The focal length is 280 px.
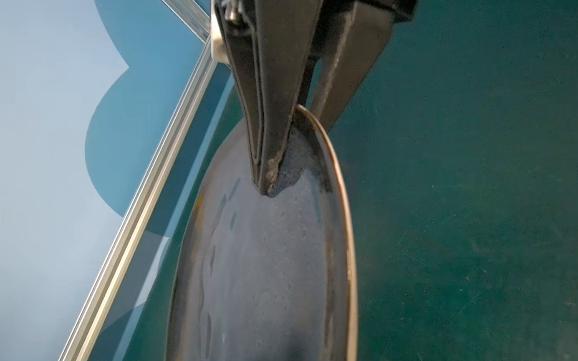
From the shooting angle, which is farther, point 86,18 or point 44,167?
point 86,18

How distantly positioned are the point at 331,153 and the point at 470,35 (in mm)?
312

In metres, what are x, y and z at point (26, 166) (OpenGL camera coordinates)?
(-0.376, 0.016, -0.452)

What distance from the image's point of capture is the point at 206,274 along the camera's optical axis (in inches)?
6.92

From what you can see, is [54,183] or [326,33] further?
[54,183]

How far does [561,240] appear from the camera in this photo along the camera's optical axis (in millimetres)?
167

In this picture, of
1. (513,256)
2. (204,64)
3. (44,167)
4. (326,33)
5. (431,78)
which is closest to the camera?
(326,33)

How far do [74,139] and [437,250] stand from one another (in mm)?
553

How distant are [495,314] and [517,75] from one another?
20.1cm

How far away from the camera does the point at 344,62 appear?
104mm

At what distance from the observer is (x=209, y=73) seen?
0.637 metres

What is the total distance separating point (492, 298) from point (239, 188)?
18.5 centimetres

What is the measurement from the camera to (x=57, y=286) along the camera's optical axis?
17.50 inches

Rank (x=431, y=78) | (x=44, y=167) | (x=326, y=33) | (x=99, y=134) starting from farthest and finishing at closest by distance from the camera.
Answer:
1. (x=99, y=134)
2. (x=44, y=167)
3. (x=431, y=78)
4. (x=326, y=33)

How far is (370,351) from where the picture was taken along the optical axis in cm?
20.9

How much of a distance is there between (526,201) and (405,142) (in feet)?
0.408

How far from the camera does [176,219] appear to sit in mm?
565

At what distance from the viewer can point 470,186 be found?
0.733ft

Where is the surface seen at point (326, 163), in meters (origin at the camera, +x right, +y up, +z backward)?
(0.013, 0.005, -0.095)

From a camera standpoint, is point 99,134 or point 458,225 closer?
point 458,225

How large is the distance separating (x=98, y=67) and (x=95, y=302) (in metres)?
0.365

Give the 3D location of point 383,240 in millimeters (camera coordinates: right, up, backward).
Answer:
(90, -54, -251)

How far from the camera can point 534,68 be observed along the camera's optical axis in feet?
0.788
